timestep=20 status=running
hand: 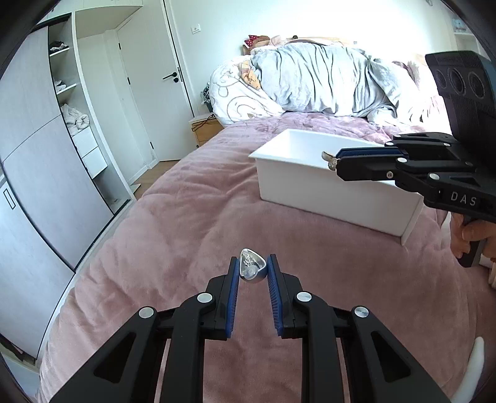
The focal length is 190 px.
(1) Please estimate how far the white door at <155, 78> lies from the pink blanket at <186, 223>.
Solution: 2033 mm
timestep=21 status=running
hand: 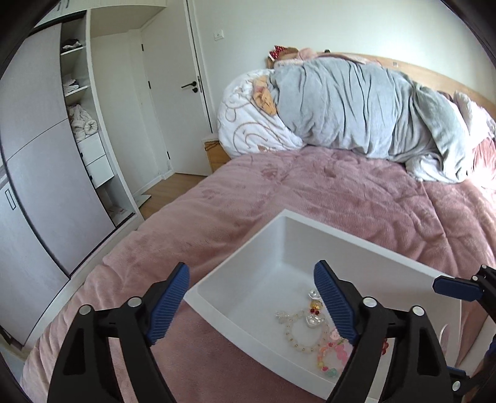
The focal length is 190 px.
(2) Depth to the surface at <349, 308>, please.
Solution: 68 mm
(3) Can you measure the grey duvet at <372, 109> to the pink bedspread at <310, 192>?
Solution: 449 mm
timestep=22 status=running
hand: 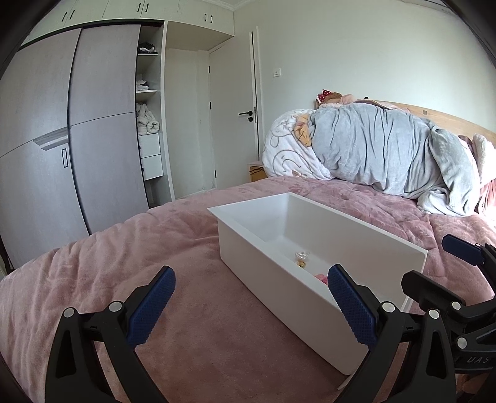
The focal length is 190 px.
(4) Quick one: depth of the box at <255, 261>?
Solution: 224 mm
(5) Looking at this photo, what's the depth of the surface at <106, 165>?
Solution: 1142 mm
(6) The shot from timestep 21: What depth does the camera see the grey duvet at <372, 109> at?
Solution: 516 mm
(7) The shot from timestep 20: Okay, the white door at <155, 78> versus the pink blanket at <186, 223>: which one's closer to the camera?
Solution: The pink blanket
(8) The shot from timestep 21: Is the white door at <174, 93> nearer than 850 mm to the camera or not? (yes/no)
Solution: No
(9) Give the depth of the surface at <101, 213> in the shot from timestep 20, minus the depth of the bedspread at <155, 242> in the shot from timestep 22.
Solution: 845 mm
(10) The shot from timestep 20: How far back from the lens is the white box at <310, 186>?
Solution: 294 mm
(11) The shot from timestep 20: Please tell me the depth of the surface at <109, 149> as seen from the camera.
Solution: 1160 mm
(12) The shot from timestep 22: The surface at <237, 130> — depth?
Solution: 2005 mm
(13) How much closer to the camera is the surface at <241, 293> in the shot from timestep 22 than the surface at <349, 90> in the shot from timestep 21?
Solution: 272 mm
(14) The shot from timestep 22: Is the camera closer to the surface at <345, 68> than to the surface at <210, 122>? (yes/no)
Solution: Yes
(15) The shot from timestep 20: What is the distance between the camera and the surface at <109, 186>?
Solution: 1420 mm
